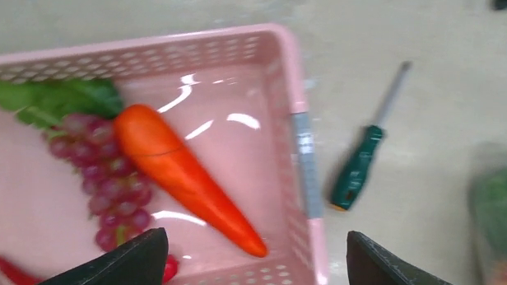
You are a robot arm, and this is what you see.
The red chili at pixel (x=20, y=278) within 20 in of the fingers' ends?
Yes.
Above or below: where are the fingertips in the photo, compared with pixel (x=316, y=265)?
In the photo, the fingertips are above pixel (x=316, y=265).
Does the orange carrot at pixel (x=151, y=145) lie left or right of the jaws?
Hmm, left.
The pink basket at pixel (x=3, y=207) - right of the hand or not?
No.
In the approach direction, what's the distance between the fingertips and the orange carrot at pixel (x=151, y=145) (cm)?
It's 13 cm.
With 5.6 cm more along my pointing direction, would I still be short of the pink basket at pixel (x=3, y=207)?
Yes.
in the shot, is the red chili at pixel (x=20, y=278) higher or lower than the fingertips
The red chili at pixel (x=20, y=278) is lower in the shot.
